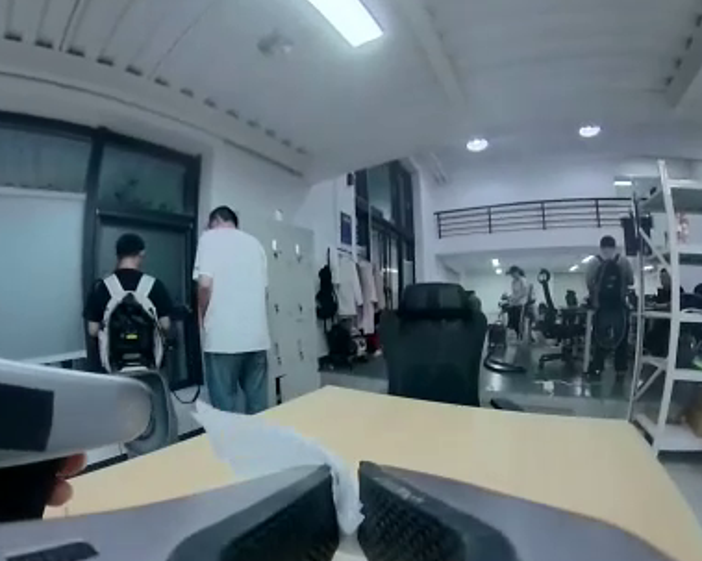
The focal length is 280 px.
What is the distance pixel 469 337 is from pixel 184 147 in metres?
2.701

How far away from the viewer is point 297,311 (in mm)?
2467

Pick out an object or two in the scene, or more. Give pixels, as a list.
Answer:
- tissue (260, 441)

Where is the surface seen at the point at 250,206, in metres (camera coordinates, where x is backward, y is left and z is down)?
(-2.595, 0.944, -0.719)

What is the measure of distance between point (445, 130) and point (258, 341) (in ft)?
7.738

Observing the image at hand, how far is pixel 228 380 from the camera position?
1.491 meters

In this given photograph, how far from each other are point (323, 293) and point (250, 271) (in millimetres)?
1596

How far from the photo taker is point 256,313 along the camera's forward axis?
1.657 m

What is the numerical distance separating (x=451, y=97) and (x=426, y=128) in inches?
18.54

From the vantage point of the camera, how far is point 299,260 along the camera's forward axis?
2.533 m

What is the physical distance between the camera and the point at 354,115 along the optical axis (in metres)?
2.479

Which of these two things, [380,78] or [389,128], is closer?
[380,78]

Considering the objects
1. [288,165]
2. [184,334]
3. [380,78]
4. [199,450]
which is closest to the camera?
[199,450]

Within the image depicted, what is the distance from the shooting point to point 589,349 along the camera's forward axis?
7.856 ft

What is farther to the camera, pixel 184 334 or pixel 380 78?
pixel 184 334

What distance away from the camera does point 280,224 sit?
2358mm

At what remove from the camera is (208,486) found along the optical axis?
0.384 m

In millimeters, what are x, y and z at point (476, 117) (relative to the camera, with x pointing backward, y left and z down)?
(-2203, -1070, -1444)
